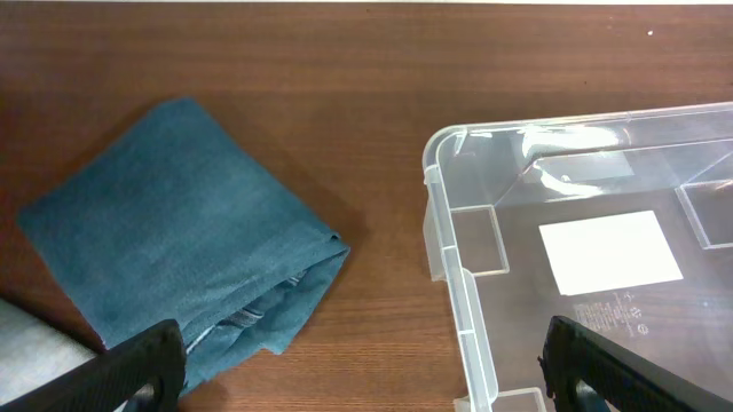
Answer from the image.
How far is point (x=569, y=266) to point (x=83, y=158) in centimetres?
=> around 52.7 cm
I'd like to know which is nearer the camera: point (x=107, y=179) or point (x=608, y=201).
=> point (x=107, y=179)
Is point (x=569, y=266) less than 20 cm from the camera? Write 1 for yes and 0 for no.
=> 0
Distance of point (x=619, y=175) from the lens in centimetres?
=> around 35.5 cm
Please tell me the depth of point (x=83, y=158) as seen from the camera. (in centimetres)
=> around 40.6 cm
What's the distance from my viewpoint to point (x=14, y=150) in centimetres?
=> around 40.8 cm
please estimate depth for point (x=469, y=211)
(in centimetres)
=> around 38.6 cm
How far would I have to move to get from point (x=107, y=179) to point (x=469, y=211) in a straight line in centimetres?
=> around 34.4 cm
